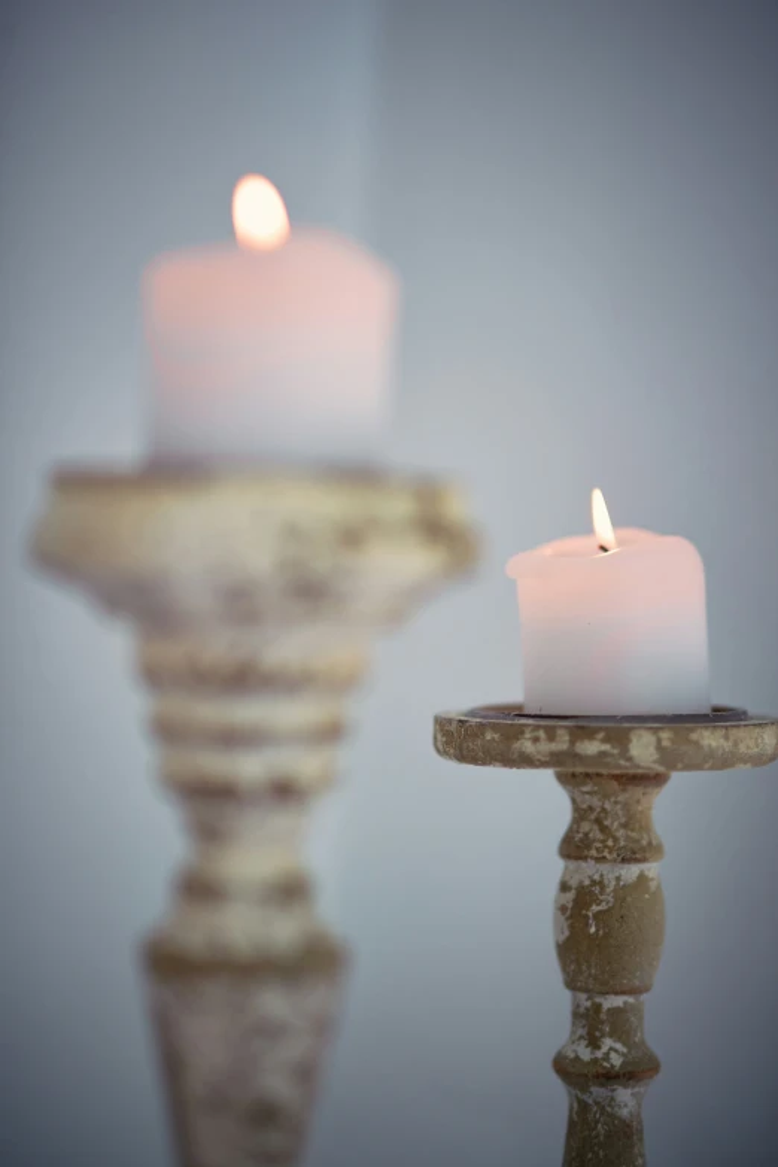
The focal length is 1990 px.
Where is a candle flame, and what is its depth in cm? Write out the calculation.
Pixel: (258, 215)
Endpoints: (248, 175), (269, 251)
Size in pixels = sqrt((269 - 248)^2 + (251 - 175)^2) = 79 px
Real size: about 2.3 cm
Depth = focal length * real size / size in pixels = 1990 * 2.3 / 79 = 57.9 cm
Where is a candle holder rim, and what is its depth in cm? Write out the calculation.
Pixel: (240, 476)
Endpoints: (49, 476), (455, 485)
Size in pixels = sqrt((455 - 49)^2 + (485 - 476)^2) = 406 px
Real size: about 10.7 cm
Depth = focal length * real size / size in pixels = 1990 * 10.7 / 406 = 52.4 cm
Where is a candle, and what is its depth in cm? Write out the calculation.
Pixel: (270, 342)
Endpoints: (243, 461), (279, 195)
Size in pixels = sqrt((279 - 243)^2 + (461 - 195)^2) = 268 px
Real size: about 7.4 cm
Depth = focal length * real size / size in pixels = 1990 * 7.4 / 268 = 54.9 cm
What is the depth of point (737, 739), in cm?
60.7
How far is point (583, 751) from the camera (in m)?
0.599
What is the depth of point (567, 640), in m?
0.651
